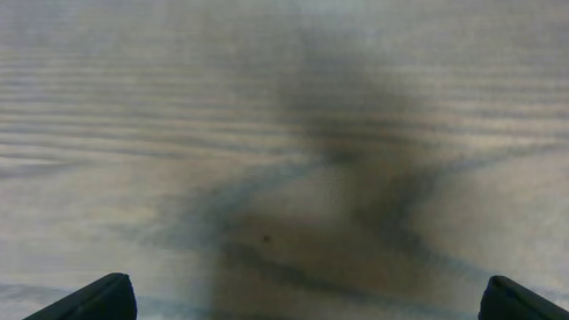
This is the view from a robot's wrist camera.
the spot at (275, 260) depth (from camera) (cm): 18
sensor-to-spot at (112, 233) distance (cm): 19
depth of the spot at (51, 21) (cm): 24
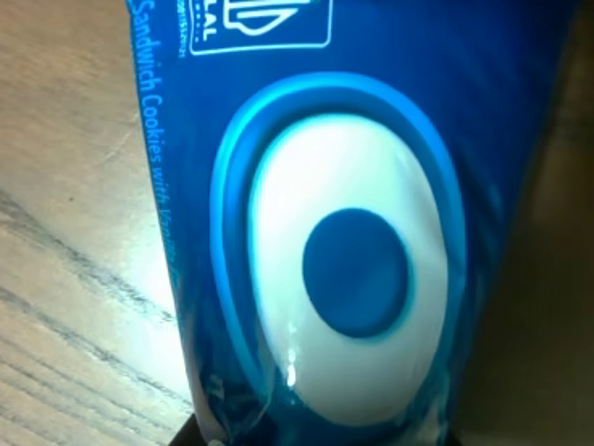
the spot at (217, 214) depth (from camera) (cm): 5
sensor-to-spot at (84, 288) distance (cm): 10
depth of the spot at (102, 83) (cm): 9
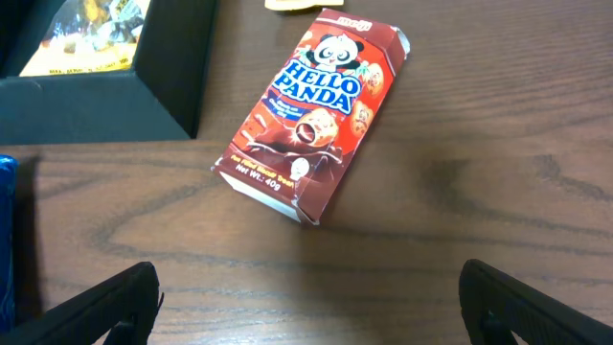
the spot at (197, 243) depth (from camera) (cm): 21
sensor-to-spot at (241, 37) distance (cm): 27
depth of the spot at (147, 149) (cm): 24
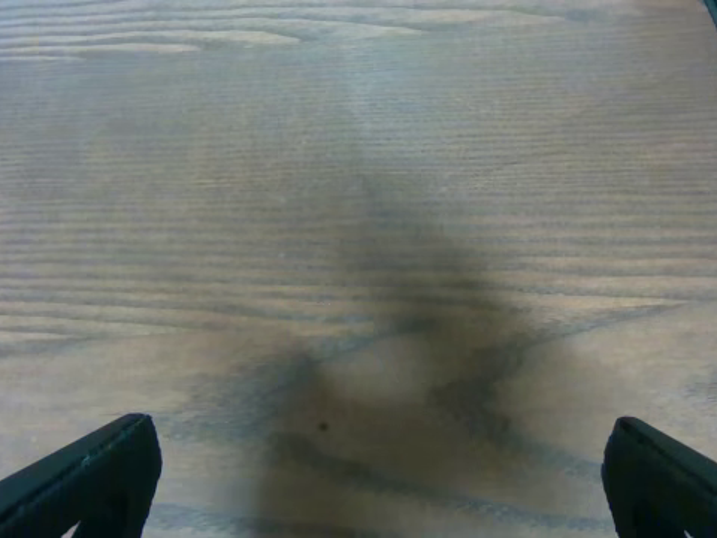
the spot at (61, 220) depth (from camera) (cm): 25
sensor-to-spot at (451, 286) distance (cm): 21
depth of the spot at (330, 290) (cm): 22
